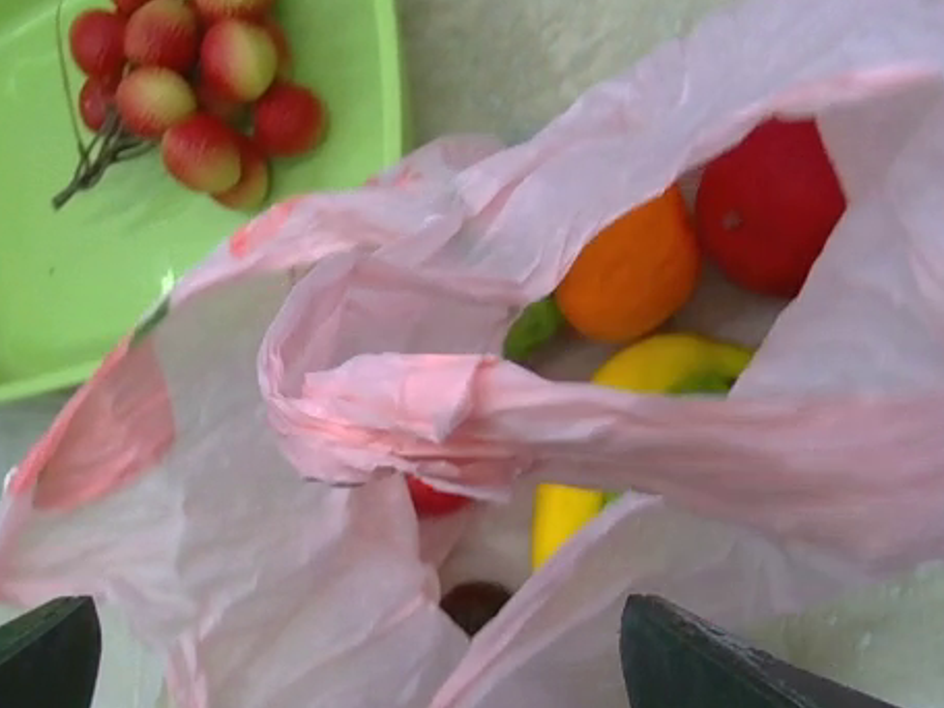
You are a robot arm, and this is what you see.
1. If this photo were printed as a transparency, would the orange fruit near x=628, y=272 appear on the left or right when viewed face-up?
right
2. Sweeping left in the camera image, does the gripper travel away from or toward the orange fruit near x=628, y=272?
away from
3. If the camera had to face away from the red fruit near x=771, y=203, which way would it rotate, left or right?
left
